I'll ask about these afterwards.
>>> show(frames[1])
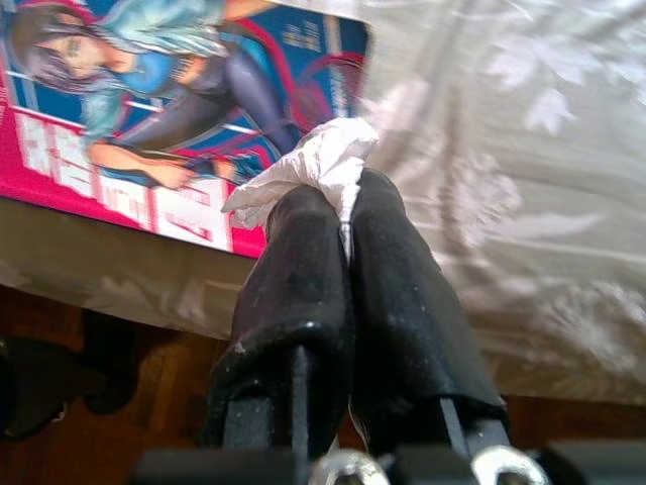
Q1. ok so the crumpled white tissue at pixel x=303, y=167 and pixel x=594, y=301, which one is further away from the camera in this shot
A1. pixel x=594, y=301

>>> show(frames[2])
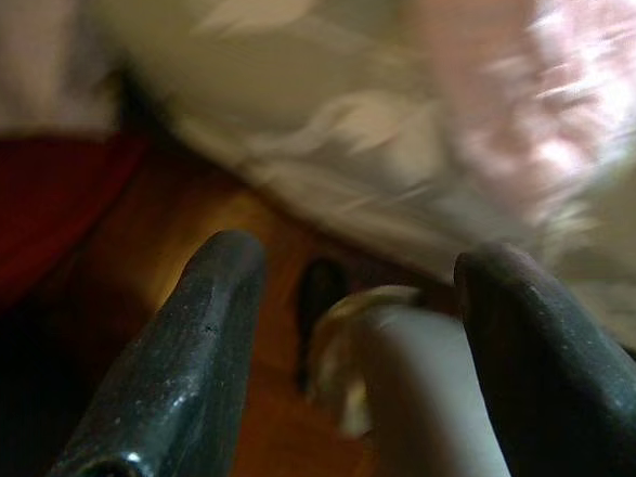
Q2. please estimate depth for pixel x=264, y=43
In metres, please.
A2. 0.224

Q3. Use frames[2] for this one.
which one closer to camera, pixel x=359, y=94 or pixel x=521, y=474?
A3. pixel x=521, y=474

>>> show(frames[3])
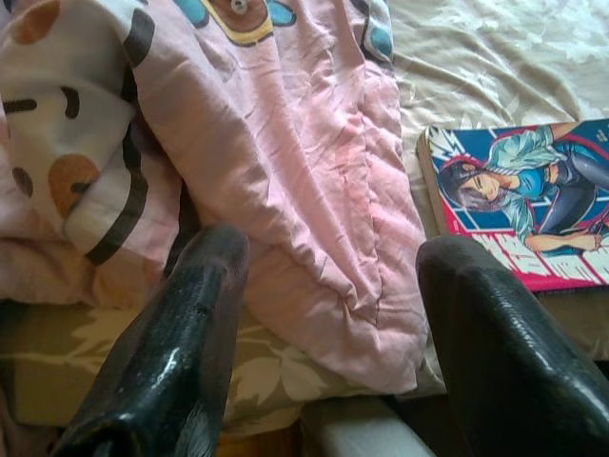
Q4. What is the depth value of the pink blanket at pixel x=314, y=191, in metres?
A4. 0.290

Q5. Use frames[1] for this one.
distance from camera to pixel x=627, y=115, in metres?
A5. 0.266

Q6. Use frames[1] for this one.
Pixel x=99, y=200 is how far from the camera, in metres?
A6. 0.237

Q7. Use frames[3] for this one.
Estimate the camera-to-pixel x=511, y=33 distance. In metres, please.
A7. 0.424

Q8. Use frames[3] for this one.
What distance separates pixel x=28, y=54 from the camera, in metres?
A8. 0.169

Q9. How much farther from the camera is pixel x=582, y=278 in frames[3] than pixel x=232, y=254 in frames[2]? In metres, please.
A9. 0.213

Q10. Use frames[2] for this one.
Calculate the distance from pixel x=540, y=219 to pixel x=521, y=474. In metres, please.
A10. 0.183

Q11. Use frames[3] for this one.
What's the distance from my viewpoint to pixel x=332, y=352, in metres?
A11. 0.275

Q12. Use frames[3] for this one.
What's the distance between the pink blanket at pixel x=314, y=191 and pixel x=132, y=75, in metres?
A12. 0.142

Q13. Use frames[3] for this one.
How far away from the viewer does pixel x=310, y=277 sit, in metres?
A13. 0.261

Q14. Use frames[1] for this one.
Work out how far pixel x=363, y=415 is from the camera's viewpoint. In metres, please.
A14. 0.070

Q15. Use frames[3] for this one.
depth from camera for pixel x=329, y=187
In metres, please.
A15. 0.302

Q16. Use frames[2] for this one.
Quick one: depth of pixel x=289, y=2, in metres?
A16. 0.215

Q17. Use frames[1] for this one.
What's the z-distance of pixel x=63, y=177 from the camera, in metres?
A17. 0.236

